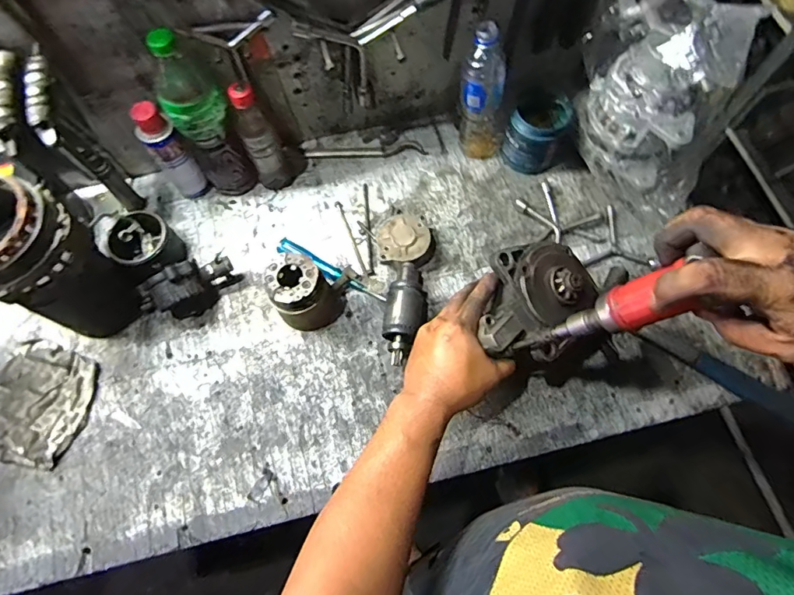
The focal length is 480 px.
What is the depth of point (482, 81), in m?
0.684
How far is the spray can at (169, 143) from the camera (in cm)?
70.8
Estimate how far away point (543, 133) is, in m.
0.713
